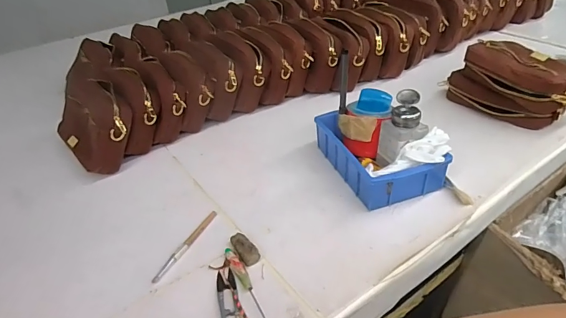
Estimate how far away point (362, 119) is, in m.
0.587
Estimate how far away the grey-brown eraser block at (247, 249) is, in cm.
49.7
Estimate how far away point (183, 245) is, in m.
0.505
